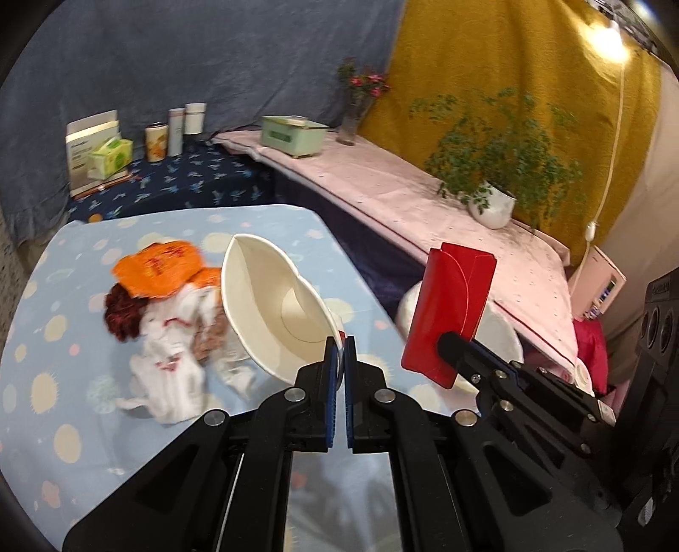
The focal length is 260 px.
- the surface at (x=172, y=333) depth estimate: 27 cm.
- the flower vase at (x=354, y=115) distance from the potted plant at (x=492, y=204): 77 cm.
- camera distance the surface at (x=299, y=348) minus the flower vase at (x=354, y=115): -93 cm.
